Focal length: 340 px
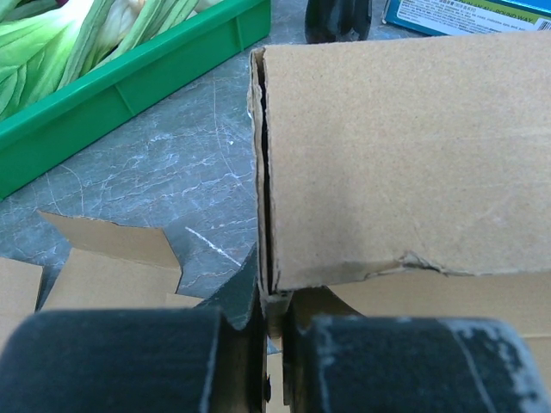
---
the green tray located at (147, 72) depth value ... 11.1 inches.
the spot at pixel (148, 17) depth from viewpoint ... 10.3 inches.
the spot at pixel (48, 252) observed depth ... 10.0 inches.
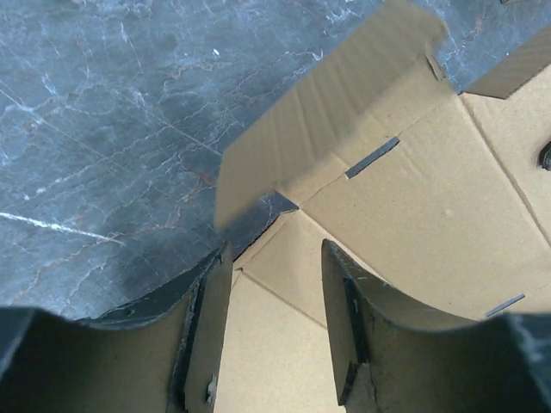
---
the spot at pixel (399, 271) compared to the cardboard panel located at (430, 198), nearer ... The cardboard panel located at (430, 198).
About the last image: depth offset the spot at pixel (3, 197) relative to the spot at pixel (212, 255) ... 1.7 inches.
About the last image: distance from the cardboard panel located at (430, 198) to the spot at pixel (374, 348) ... 4.8 inches.
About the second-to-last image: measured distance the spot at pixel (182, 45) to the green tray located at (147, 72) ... 1.5 inches.
